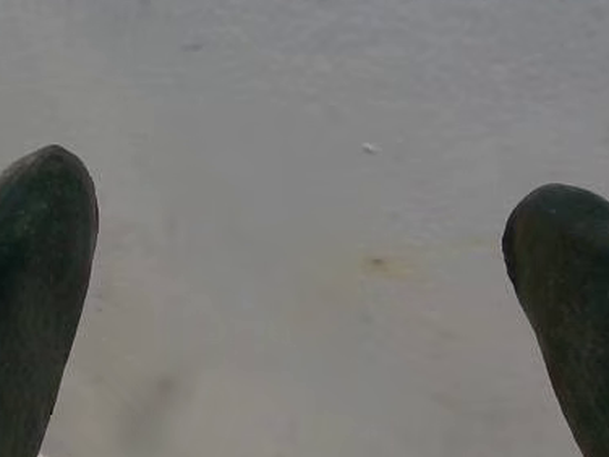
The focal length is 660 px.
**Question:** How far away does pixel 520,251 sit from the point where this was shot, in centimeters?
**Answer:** approx. 10.3 centimeters

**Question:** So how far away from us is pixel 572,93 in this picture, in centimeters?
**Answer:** approx. 19.3 centimeters

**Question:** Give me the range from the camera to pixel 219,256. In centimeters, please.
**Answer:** approx. 32.2 centimeters

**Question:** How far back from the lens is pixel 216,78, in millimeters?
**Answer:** approx. 245 millimeters

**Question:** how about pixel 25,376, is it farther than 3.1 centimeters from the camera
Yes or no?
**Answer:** yes

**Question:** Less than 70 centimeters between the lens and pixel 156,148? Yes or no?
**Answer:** yes

